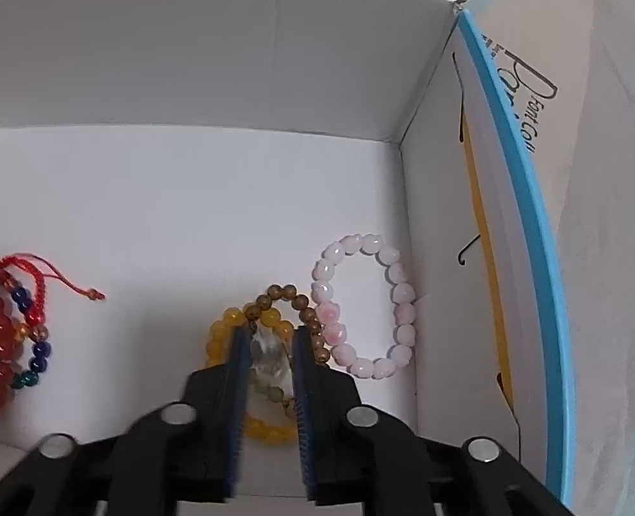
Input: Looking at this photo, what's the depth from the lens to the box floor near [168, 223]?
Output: The depth is 21.9 centimeters.
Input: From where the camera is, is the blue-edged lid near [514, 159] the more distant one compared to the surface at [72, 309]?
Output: no
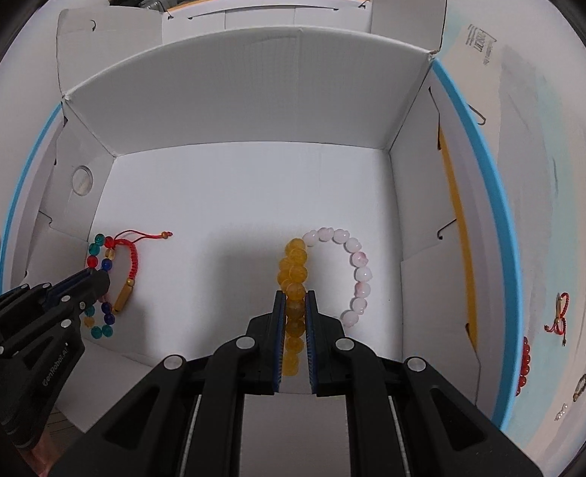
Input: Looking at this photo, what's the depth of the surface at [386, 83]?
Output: The depth is 13.6 centimeters.
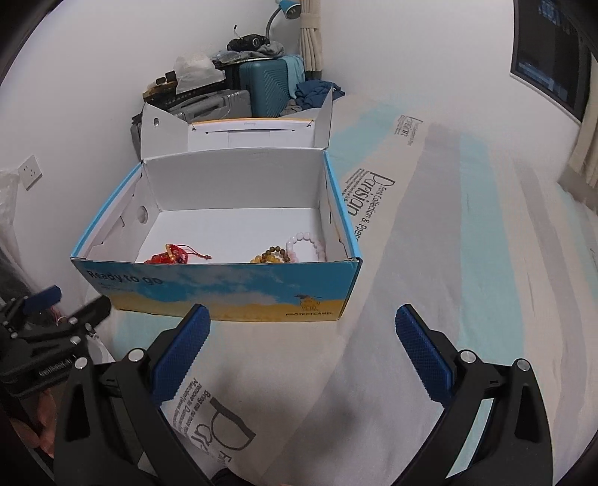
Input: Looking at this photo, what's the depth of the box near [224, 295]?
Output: The depth is 22.2 centimeters.
